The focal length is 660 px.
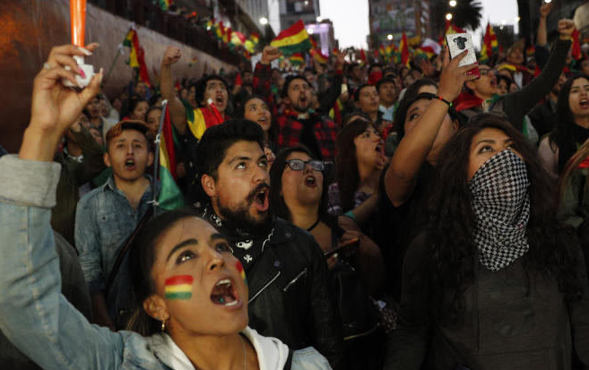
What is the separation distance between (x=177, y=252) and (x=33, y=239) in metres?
0.51

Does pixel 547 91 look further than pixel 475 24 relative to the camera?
No

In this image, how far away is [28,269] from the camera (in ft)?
4.86

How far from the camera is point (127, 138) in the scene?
436 centimetres

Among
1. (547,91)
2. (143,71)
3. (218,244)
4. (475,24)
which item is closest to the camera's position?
(218,244)

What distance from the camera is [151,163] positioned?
4840mm

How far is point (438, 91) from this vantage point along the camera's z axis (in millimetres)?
3355

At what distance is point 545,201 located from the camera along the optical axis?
288cm

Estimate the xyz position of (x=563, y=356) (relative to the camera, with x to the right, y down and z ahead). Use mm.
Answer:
(1105, 704, 2752)

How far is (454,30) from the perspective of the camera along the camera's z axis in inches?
382

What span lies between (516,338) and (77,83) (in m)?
2.04

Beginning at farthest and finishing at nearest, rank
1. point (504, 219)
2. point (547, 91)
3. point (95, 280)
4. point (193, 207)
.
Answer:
1. point (547, 91)
2. point (95, 280)
3. point (193, 207)
4. point (504, 219)

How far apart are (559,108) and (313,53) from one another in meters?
11.2

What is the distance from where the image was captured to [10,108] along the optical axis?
38.0 feet

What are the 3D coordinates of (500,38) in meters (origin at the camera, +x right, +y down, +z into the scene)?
(15.35, -10.96, 49.45)

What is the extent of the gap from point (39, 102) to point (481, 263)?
1.99 metres

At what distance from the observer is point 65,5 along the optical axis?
46.8ft

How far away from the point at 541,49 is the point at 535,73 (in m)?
4.08

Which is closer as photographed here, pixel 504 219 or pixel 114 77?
pixel 504 219

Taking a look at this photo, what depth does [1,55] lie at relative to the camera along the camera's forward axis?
11.4m

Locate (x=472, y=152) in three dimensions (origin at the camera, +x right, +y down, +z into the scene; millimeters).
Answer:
(784, -143, 2937)

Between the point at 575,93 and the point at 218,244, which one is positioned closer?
the point at 218,244

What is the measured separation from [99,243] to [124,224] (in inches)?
7.7
